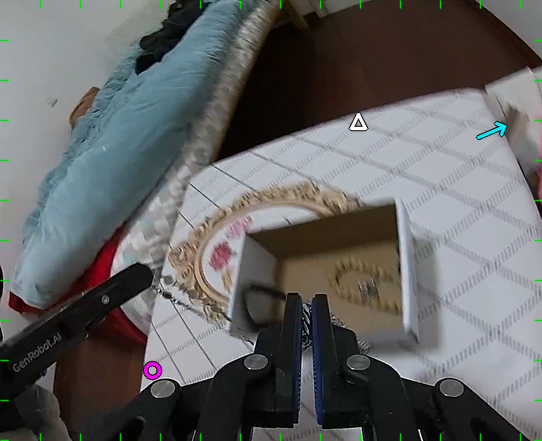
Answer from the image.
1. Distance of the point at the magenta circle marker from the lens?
Around 42.0cm
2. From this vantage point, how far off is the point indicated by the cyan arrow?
Around 35.1cm
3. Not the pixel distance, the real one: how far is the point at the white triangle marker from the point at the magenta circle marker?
Around 51.9cm
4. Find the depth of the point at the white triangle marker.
Around 43.9cm
